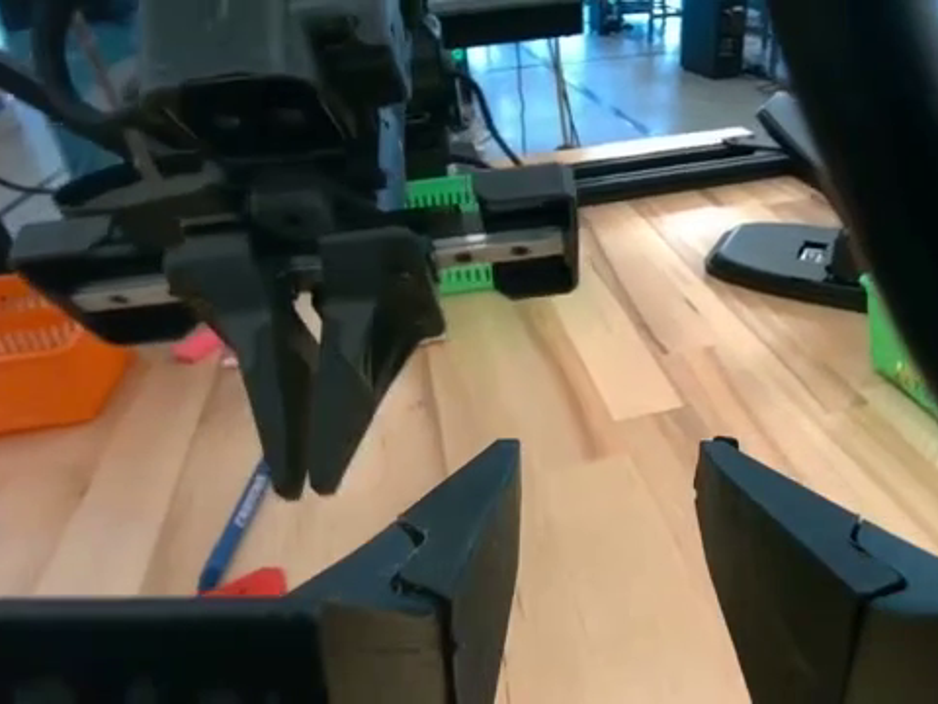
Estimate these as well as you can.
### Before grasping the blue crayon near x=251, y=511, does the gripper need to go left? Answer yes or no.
yes

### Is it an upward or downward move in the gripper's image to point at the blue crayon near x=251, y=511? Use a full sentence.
Judging by the wrist camera, the tool tip reaches alignment with the blue crayon near x=251, y=511 by moving down.

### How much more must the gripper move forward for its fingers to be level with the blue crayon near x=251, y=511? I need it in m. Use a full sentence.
The axial distance from the jaws to the blue crayon near x=251, y=511 is 0.166 metres.

